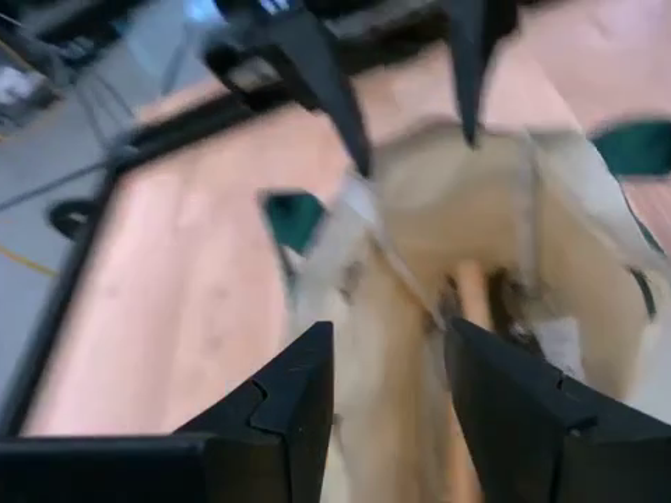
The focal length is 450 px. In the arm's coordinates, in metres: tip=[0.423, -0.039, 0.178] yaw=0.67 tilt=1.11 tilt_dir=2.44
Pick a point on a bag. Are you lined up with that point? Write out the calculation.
Bag: pixel (438, 214)
Where the gripper would land if lowered straight down: below the image
Error right in the image ≈ 0.011 m
Error up in the image ≈ 0.129 m
Image right, in the arm's axes = (cos(yaw), sin(yaw)) = (cos(0.67), sin(0.67)) = (0.784, 0.621)
Image up, in the arm's axes = (-sin(yaw), cos(yaw)) = (-0.621, 0.784)
Move = error right * image right + error up * image up = 0.011 * (0.784, 0.621) + 0.129 * (-0.621, 0.784) = (-0.071, 0.108) m
New position = tip + move = (0.423, -0.039) + (-0.071, 0.108) = (0.352, 0.069) m
Distance to move = sqrt((-0.071)^2 + 0.108^2) = 0.129 m
Lined up (within 0.02 m)? 0.129 >= 0.02, so no
